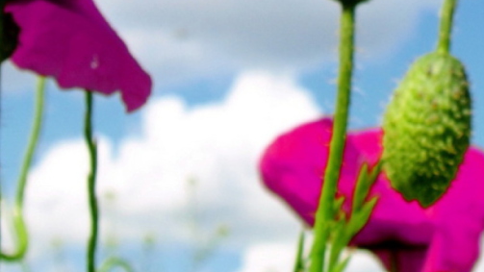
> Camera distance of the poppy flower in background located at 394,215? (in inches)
It's about 22.5 in away.
